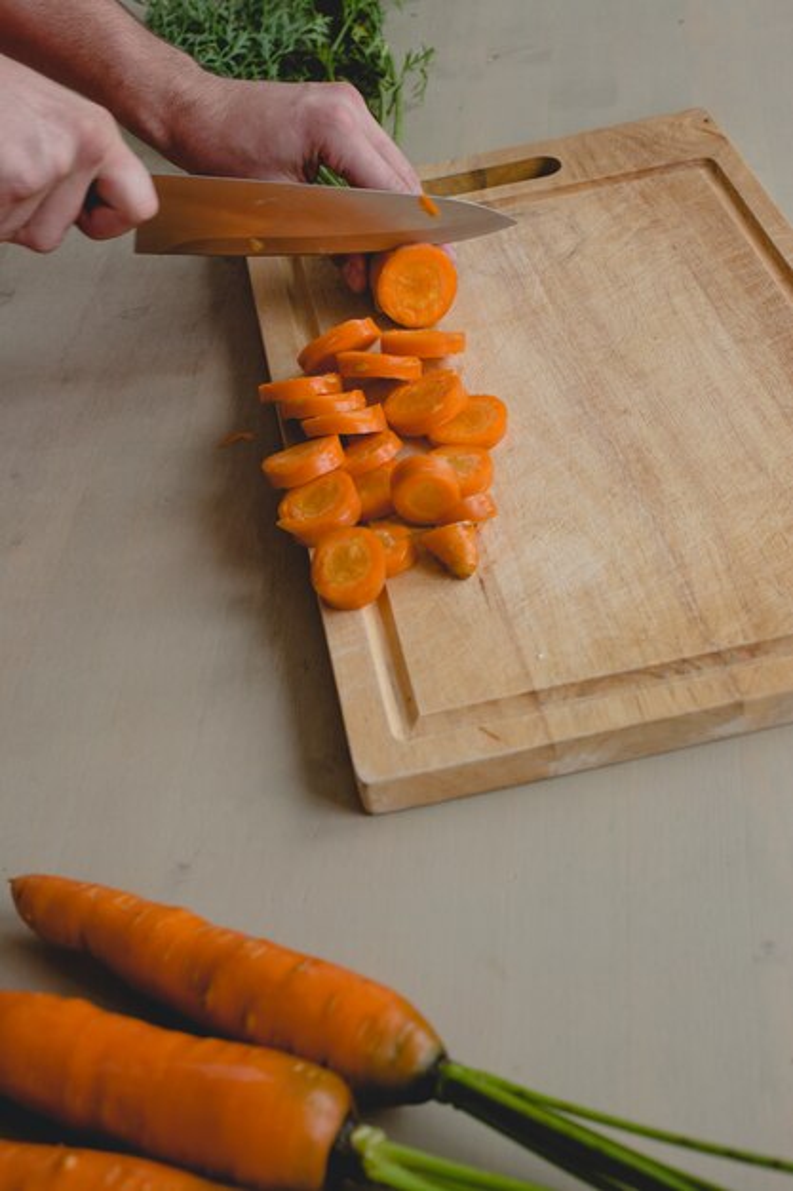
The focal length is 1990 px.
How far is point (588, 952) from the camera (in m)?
0.762
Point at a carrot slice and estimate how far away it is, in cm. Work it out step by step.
Pixel: (379, 366)
Edge pixels: (337, 364), (421, 368)
Size in pixels = sqrt((421 - 337)^2 + (368 - 364)^2) = 84 px
Real size ≈ 4.0 cm
Distance from the camera = focal length * real size / size in pixels = 1990 * 4.0 / 84 = 94.8 cm
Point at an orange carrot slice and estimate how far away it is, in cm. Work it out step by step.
Pixel: (423, 343)
Edge pixels: (381, 343), (464, 343)
Size in pixels = 464 - 381 = 83 px
Real size ≈ 4.0 cm
Distance from the camera = focal length * real size / size in pixels = 1990 * 4.0 / 83 = 95.9 cm
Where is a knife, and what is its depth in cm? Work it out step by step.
Pixel: (299, 219)
Edge pixels: (139, 227), (512, 223)
Size in pixels = sqrt((512 - 139)^2 + (227 - 223)^2) = 373 px
Real size ≈ 18.4 cm
Distance from the camera = focal length * real size / size in pixels = 1990 * 18.4 / 373 = 98.2 cm
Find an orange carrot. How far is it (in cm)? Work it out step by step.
Pixel: (240, 982)
Edge pixels: (12, 887), (434, 1062)
Size in pixels = sqrt((434 - 12)^2 + (1062 - 887)^2) = 457 px
Real size ≈ 16.8 cm
Distance from the camera = focal length * real size / size in pixels = 1990 * 16.8 / 457 = 73.2 cm
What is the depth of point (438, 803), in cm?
82.0
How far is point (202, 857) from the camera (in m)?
0.812
